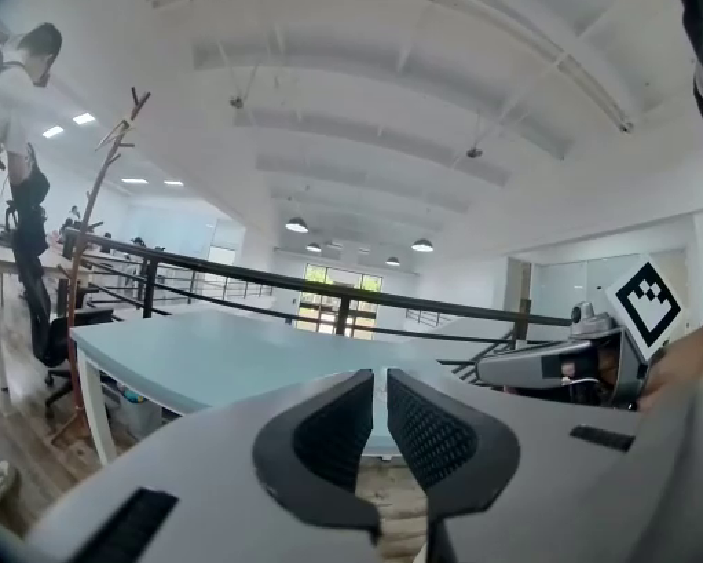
Input: Could you estimate how far point (304, 97) is from the camera in metres? No need to be exact.
Output: ~2.6 m
Input: Looking at this photo, would you say point (479, 218) is nearer to the camera than point (363, 238)? Reply YES or NO.
Output: YES
Input: Does point (457, 233) lie farther from the camera than point (493, 176)? Reply YES or NO.
Output: YES
Input: Is it point (451, 160) or point (458, 186) that's farther from the camera?
Output: Point (458, 186)
Input: What's the straight distance from point (451, 160) over to point (457, 233) in metres? No need to be exact.
Output: ~2.4 m
Input: Using depth, how far is point (479, 218) from point (458, 186) in metres? No need to be exact.
Output: ~1.0 m
